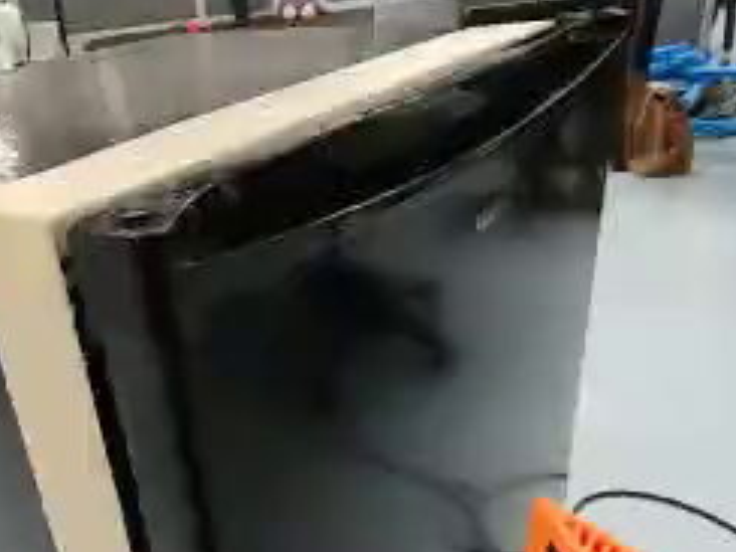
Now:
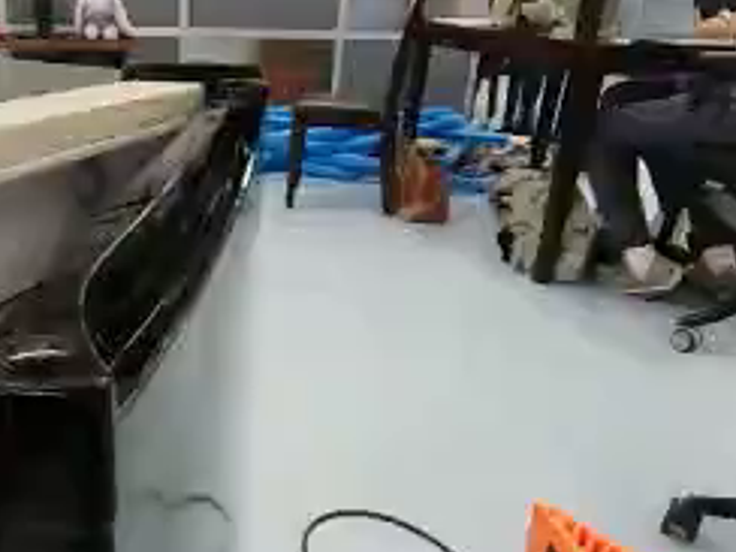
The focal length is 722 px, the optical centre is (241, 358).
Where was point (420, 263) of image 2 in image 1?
[668, 220]
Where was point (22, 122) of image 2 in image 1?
[438, 62]
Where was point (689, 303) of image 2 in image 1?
out of view
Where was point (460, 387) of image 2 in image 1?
[735, 356]
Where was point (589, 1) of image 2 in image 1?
out of view
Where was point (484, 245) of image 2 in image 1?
out of view
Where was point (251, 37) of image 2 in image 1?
out of view
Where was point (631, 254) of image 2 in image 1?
out of view
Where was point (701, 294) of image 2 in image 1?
out of view
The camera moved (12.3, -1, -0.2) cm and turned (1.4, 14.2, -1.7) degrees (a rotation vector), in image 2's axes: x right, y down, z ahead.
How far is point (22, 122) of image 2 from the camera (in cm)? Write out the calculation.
In image 1: (438, 62)
Lens distortion: small
With the camera's turn undone = (438, 62) rotated by (-1.4, -14.2, 1.7) degrees = (261, 96)
Parallax in x = 261 - 22 = 239 px
Pixels from centre = 261 - 241 = 20 px
Depth = (focal length * move right - pixels from centre * move ahead) / parallax = (722 * 12.3 - 20 * (-0.2)) / 239 = (8880.6 - (-4)) / 239 = 8884.6 / 239 = 37.2 cm
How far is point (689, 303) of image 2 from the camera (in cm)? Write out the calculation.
In image 1: out of view, so can't triangulate
Estimated depth ≈ 238.2 cm
